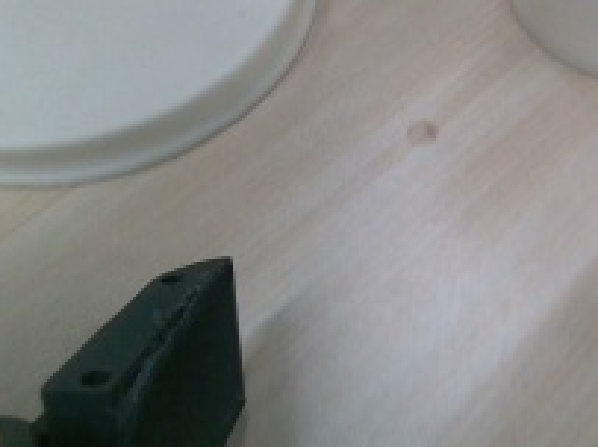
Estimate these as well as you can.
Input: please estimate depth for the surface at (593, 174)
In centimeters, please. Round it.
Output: 12 cm
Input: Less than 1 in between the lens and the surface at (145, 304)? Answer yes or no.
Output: no
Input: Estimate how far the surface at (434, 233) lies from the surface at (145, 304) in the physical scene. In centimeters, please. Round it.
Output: 6 cm
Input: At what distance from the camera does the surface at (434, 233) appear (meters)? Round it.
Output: 0.12 m
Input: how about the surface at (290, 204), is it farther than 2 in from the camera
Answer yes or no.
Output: yes
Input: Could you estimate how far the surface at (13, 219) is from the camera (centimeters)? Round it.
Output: 13 cm
